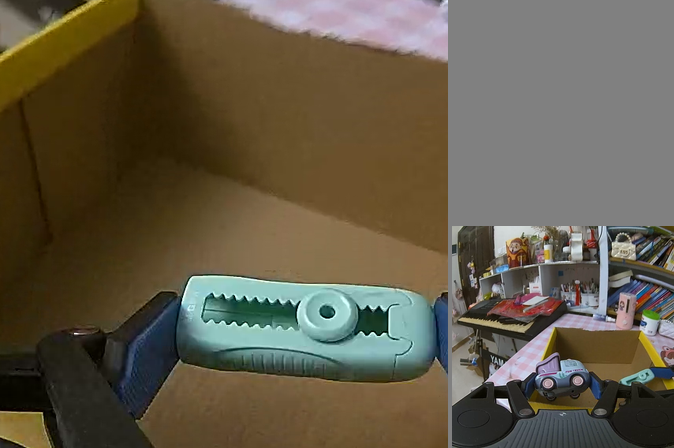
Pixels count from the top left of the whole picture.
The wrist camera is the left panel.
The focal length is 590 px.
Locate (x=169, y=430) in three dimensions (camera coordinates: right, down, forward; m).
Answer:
(-0.026, 0.092, 0.252)

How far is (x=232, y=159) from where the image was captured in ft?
1.16

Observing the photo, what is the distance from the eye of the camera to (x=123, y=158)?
361 millimetres

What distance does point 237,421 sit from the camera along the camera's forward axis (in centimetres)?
25.5

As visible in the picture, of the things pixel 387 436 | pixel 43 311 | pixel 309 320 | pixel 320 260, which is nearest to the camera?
pixel 309 320

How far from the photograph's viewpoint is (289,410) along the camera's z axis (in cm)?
25.8

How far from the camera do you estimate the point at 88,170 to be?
0.33 meters

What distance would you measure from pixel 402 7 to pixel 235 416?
47.9cm

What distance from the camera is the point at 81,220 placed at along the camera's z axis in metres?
0.34

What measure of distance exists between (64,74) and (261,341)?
20.1 centimetres

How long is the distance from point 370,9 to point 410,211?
33.4 cm

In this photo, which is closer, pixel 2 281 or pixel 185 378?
pixel 185 378

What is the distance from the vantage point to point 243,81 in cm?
31.3

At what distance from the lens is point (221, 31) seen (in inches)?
11.84

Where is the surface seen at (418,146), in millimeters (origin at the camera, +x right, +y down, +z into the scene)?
(98, -39, 284)

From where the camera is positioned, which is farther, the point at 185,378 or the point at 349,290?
the point at 185,378

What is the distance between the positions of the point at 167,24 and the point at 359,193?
143mm
